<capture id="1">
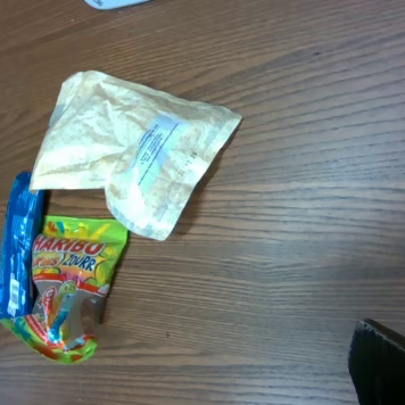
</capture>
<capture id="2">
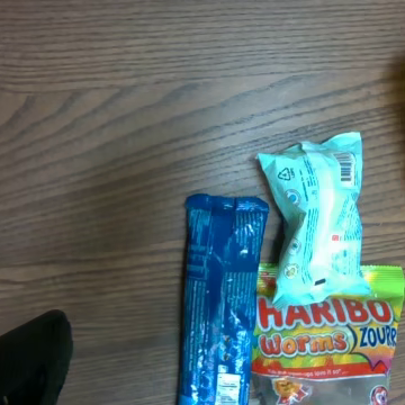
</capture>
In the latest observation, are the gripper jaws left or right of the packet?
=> left
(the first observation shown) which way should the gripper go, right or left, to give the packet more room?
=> right
